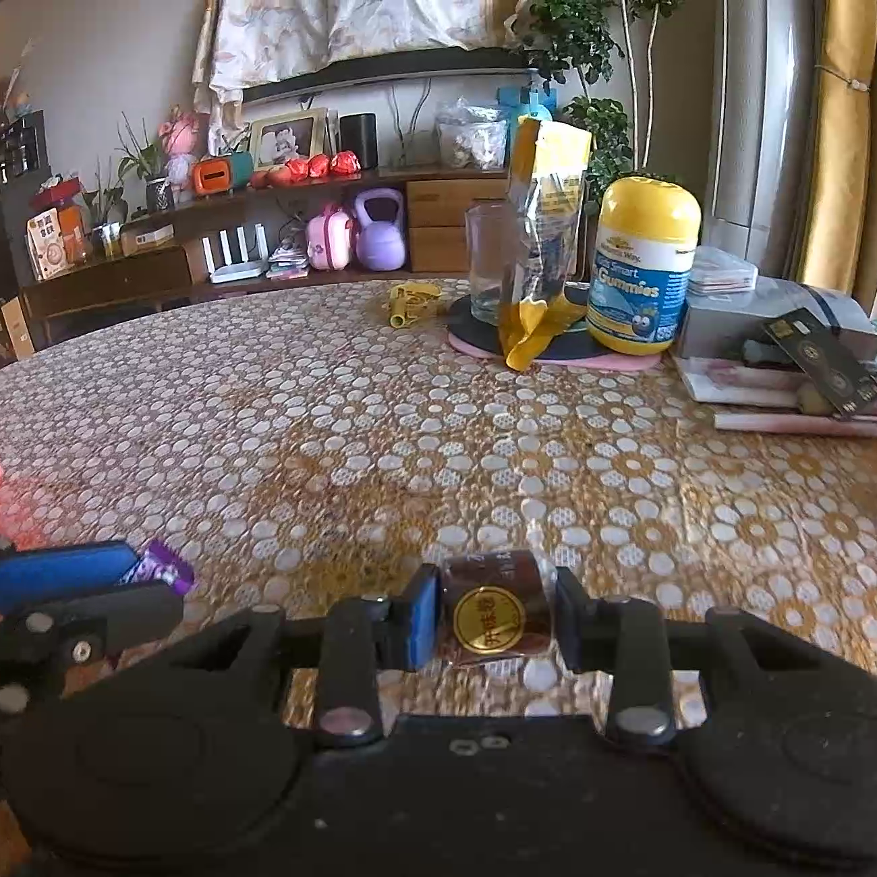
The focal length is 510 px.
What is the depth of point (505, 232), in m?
0.265
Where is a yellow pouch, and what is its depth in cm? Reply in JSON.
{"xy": [541, 249], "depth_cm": 26.5}
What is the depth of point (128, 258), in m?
1.374
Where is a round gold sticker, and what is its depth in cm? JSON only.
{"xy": [492, 604], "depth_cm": 11.5}
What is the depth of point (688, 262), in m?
0.259
